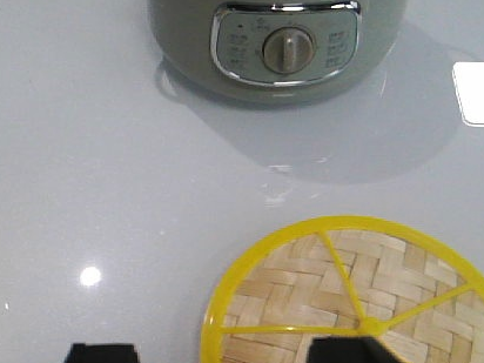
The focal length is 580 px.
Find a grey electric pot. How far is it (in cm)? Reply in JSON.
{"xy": [273, 31], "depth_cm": 45.6}
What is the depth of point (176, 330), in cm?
42.8
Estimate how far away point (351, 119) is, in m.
0.545
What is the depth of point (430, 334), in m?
0.387
